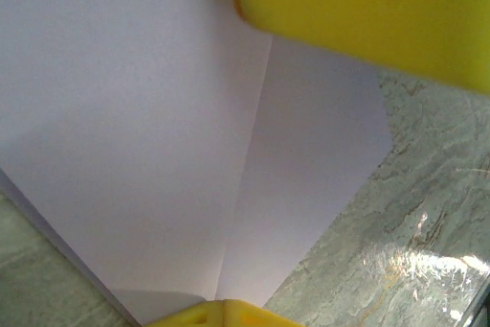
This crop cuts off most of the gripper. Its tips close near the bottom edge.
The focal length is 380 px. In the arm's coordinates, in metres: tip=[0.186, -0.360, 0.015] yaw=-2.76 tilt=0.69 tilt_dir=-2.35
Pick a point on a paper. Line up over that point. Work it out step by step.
Paper: at (102, 79)
Spot straight below the gripper: (216, 319)
Error right in the picture ≈ -0.026 m
Error up in the picture ≈ 0.057 m
Picture right, in the arm's axes = (cos(yaw), sin(yaw)) = (cos(-2.76), sin(-2.76)) = (-0.928, -0.372)
Picture up, in the arm's axes = (-sin(yaw), cos(yaw)) = (0.372, -0.928)
Move = error right * picture right + error up * picture up = -0.026 * (-0.928, -0.372) + 0.057 * (0.372, -0.928) = (0.045, -0.043) m
Target = tip + move = (0.186, -0.360) + (0.045, -0.043) = (0.231, -0.403) m
Distance to move = sqrt(0.045^2 + (-0.043)^2) = 0.062 m
Lined up before the move (within 0.02 m)? 0.062 >= 0.02, so no
